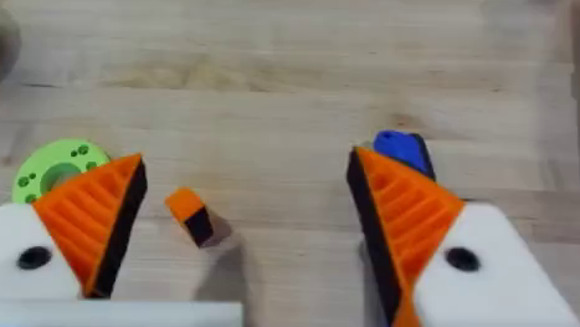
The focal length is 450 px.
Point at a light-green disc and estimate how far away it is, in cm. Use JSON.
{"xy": [68, 156], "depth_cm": 41.1}
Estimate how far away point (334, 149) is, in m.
0.43
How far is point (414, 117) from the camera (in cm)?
43.8
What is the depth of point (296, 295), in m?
0.37
